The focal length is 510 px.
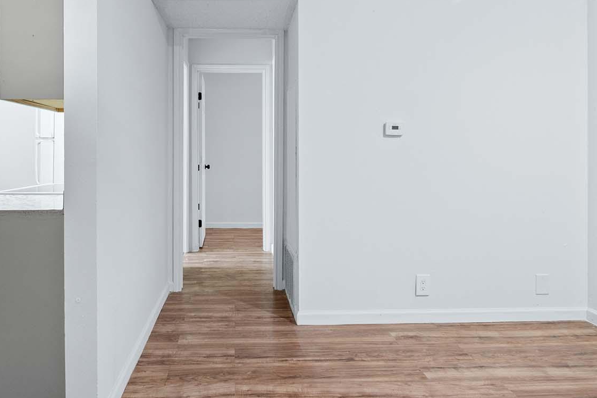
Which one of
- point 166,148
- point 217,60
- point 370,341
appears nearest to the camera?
point 370,341

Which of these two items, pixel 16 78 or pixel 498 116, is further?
pixel 498 116

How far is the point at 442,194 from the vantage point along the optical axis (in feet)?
11.5

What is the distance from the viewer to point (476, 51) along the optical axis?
11.3 feet

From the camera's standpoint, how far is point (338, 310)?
348 cm

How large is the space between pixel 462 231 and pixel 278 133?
1577mm

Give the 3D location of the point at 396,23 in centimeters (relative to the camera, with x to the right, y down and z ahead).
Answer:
(63, -118, 334)

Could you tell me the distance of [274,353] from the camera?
2969mm

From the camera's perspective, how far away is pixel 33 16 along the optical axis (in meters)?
2.02

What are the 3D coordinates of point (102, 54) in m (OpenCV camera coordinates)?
(-0.80, -0.59, 1.93)

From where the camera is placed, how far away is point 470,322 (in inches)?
142

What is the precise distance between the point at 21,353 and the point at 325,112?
2207 mm

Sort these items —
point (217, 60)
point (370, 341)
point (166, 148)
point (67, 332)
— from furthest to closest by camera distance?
1. point (217, 60)
2. point (166, 148)
3. point (370, 341)
4. point (67, 332)

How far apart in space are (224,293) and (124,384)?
1.71 m

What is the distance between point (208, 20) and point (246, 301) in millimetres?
2149

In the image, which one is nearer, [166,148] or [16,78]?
[16,78]

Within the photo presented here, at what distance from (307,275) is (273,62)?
2195 millimetres

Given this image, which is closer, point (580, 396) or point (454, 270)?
point (580, 396)

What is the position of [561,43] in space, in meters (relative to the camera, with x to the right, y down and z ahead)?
(1.74, -1.06, 3.52)

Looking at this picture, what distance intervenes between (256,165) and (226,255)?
2.39m

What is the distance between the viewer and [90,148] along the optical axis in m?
1.88

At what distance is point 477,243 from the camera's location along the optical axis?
11.7ft

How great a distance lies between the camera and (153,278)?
3339mm
